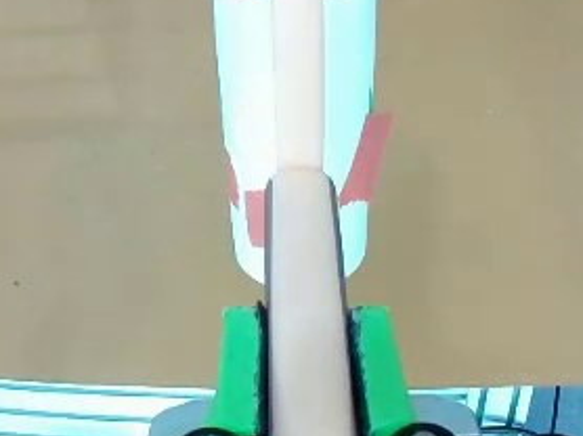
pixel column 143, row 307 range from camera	18.7 inches.
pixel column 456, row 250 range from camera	17.8 inches.
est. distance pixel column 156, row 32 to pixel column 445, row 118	6.5 inches.
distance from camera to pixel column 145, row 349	19.3 inches.
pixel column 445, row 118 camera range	16.3 inches.
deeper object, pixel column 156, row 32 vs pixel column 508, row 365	Pixel column 508, row 365.
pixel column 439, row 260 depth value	17.9 inches.
